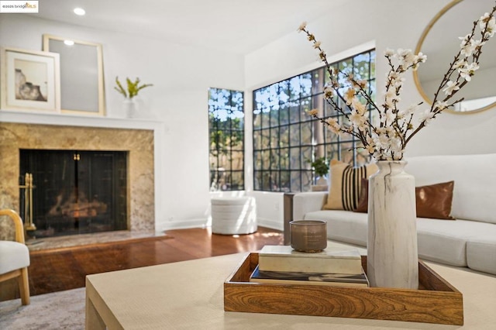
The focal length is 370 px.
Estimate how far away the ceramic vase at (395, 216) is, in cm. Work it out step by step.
Endpoints: (393, 160), (392, 288)
True span ≈ 34.4 cm
Span in the image = √((393 − 392)² + (288 − 160)²) = 128 px
Distance from the camera = focal length × true span / span in the image = 370 × 34.4 / 128 = 99.4 cm
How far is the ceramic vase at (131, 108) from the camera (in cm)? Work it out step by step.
Endpoints: (130, 98), (130, 118)
True span ≈ 25.6 cm
Span in the image = 118 − 98 = 20 px
Distance from the camera = focal length × true span / span in the image = 370 × 25.6 / 20 = 473.6 cm
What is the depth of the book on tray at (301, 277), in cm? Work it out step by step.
Endpoints: (251, 273), (367, 282)
True span ≈ 32.0 cm
Span in the image = √((367 − 251)² + (282 − 273)²) = 116 px
Distance from the camera = focal length × true span / span in the image = 370 × 32.0 / 116 = 102.1 cm
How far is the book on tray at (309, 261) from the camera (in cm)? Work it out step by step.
Endpoints: (259, 256), (361, 260)
True span ≈ 29.1 cm
Span in the image = √((361 − 259)² + (260 − 256)²) = 102 px
Distance from the camera = focal length × true span / span in the image = 370 × 29.1 / 102 = 105.6 cm
